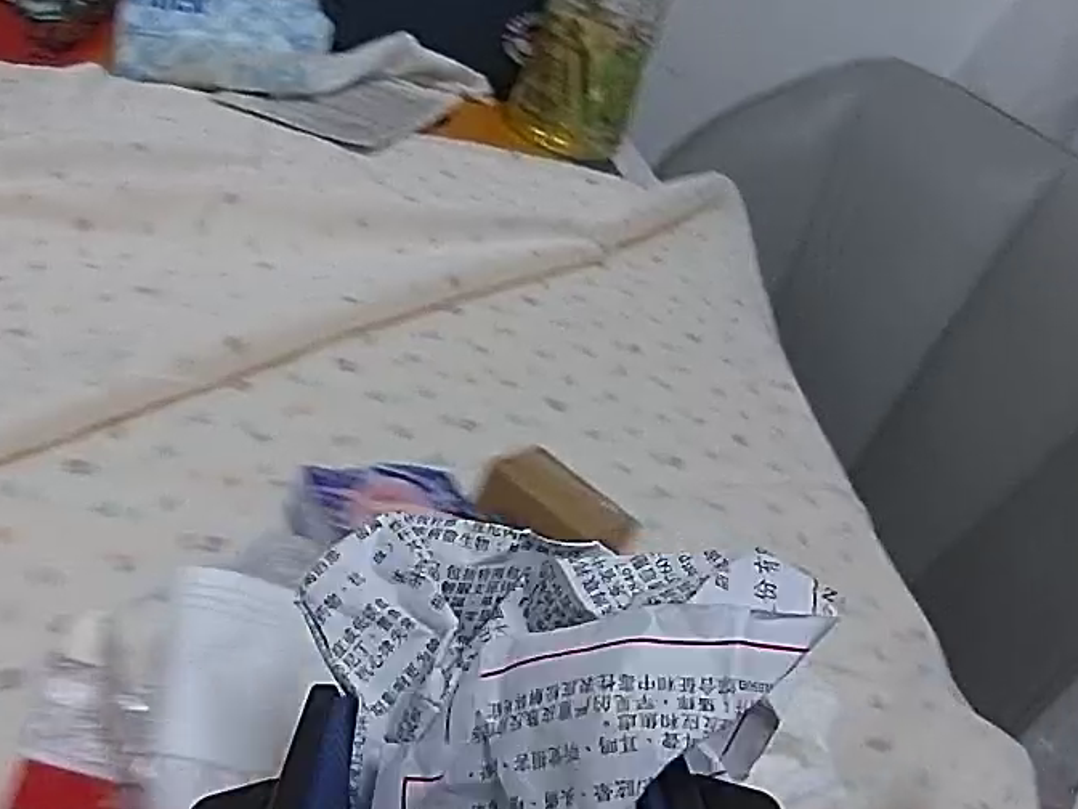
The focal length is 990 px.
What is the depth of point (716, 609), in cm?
11.0
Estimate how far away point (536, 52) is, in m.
0.666
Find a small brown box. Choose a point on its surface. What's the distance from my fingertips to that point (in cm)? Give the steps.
Where the fingertips would meet: at (475, 721), depth ≈ 13.1 cm
Small brown box: at (526, 488), depth ≈ 31.6 cm
Ahead = object depth − fingertip depth = 31.6 − 13.1 = 18.5 cm
Right of the fingertips ≈ 1.6 cm
Down from the fingertips ≈ -2.7 cm
Total distance = √(ahead² + right² + down²) = √(18.5² + 1.6² + (-2.7)²) = 18.8 cm
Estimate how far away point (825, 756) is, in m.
0.274
